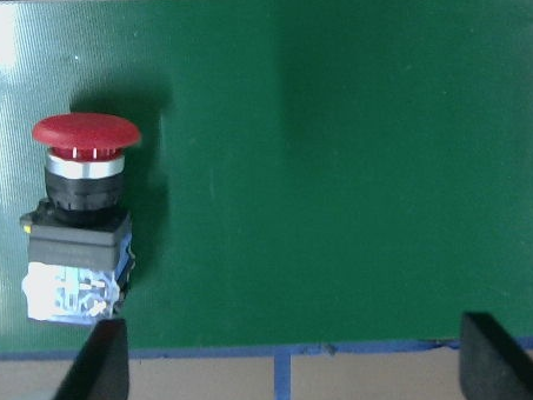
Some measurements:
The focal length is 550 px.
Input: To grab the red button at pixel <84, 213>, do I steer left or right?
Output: Left
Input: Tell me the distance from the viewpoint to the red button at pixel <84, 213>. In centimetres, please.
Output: 21.1 centimetres
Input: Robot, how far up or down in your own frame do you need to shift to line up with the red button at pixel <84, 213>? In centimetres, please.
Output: Up by 1.9 centimetres
